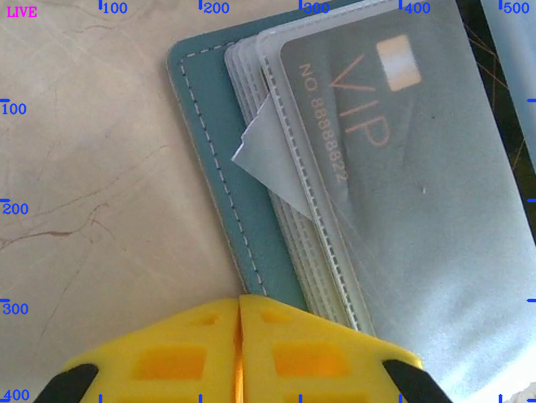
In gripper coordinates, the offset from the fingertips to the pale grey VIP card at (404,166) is 0.03 m to the right, 0.03 m up and 0.01 m forward.
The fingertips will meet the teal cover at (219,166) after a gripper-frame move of 0.00 m to the left, 0.03 m up and 0.01 m forward.
